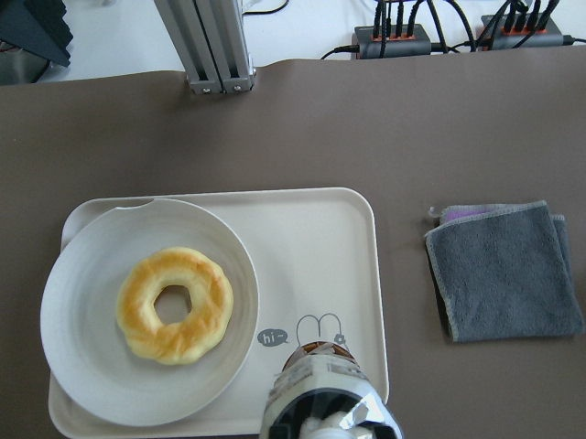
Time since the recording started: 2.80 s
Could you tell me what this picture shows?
A brown table holds a white tray with a ring-shaped bread on a white plate, with a folded grey cloth to the right and black cables behind.

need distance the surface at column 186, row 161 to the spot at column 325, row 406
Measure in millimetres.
Around 324 mm.

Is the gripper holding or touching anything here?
It seems to have a pale, rounded object with a dark opening at the bottom edge, but it's unclear whether that is being held.

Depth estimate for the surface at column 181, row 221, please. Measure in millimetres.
Around 412 mm.

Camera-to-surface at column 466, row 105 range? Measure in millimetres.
Around 452 mm.

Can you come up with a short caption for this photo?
Bread ring on a white plate

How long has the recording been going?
2.80 seconds

